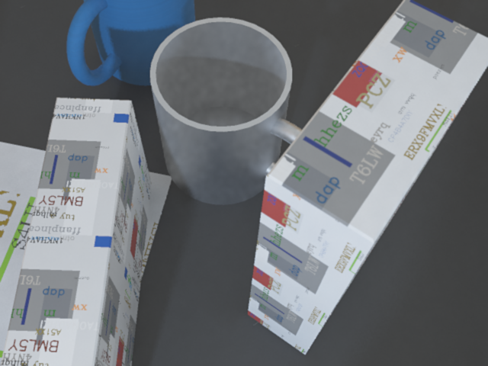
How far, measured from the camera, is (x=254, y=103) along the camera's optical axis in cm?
38.9

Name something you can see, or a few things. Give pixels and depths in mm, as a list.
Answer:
- box (357,166): 190 mm

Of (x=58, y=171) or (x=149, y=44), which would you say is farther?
(x=149, y=44)

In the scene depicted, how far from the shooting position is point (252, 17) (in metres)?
0.45

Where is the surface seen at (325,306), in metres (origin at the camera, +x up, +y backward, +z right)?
(-0.052, -0.248, 0.035)

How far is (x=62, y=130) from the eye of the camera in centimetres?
28.6

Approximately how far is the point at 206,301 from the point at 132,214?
0.07 meters

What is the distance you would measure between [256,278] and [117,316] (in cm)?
6.9

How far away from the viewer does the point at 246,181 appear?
0.35 metres

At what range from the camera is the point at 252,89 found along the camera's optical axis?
377 mm

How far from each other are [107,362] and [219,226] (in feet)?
0.41

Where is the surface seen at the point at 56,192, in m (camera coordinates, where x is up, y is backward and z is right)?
(-0.004, -0.270, -0.087)

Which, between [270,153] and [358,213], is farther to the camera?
[270,153]

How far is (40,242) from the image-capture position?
259 mm

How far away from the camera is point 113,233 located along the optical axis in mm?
265

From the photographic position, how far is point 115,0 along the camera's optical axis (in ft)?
1.13

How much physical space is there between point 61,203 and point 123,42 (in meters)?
0.15

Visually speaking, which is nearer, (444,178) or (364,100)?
(364,100)
